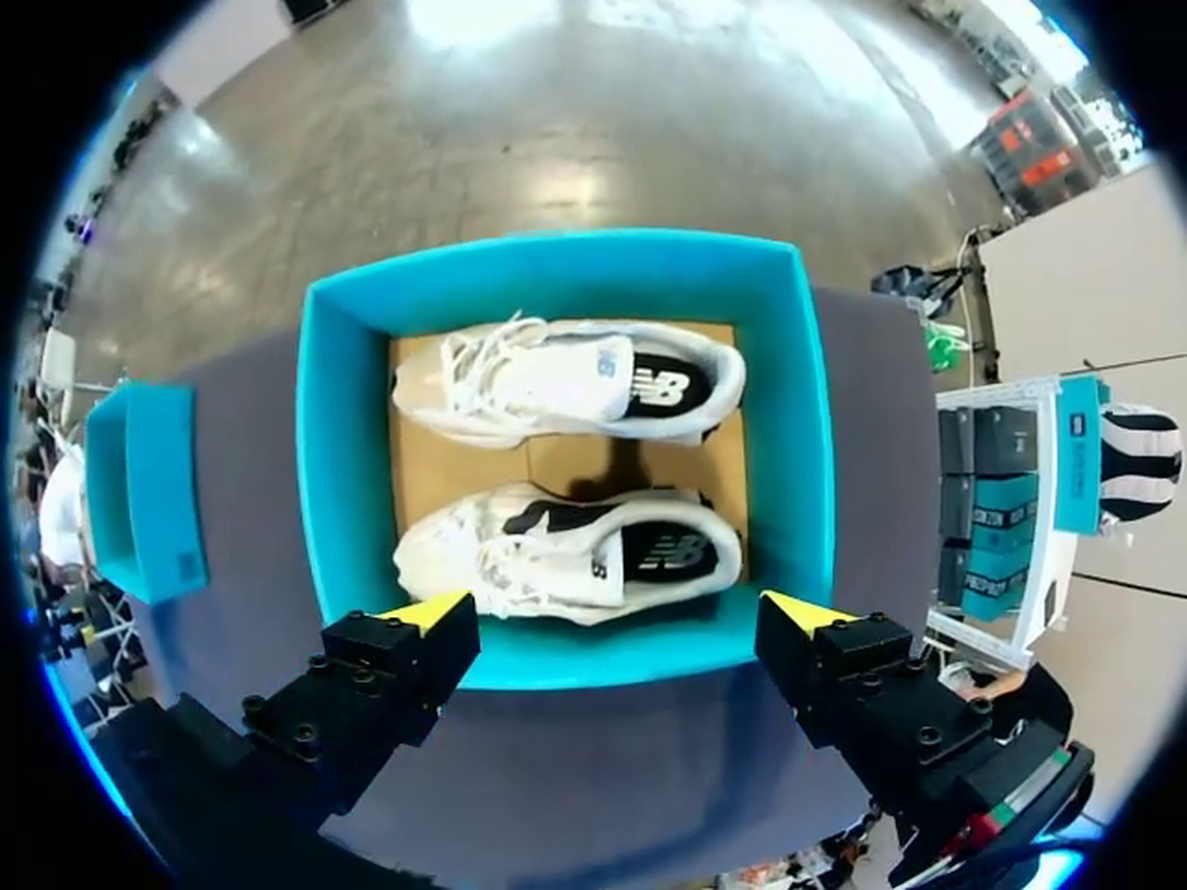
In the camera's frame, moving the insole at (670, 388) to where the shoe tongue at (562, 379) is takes 2.8 inches left, 0.2 inches up and 0.4 inches back.
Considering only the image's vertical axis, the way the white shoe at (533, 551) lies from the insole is down.
